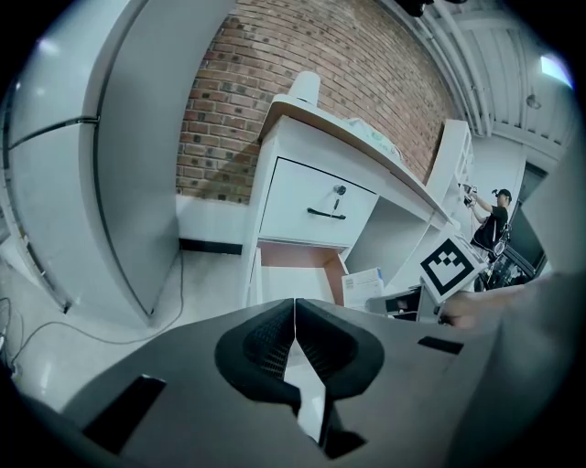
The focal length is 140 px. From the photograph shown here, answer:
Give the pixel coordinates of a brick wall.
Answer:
(265, 100)

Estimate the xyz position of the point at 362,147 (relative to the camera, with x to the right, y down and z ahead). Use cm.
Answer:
(15.3, -19.8, 27.1)

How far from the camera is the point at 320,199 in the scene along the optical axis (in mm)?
335

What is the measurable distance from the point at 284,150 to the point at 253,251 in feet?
0.858

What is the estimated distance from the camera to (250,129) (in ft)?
2.093

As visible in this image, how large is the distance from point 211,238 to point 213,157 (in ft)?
1.631

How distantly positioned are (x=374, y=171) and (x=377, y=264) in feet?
2.615

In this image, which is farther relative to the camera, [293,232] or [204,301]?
[204,301]

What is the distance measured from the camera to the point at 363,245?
105.9cm

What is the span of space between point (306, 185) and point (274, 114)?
6.64 inches

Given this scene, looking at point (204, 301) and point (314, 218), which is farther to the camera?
point (204, 301)

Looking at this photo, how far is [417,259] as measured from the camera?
88.3 centimetres

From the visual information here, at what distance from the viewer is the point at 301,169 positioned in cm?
28.4

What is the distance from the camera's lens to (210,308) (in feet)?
1.905

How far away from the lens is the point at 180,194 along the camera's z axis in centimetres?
66.9

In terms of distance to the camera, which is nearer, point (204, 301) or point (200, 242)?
point (204, 301)

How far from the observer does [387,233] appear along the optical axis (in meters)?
0.869

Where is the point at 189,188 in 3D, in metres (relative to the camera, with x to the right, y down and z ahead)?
(-0.619, -0.262, 0.679)
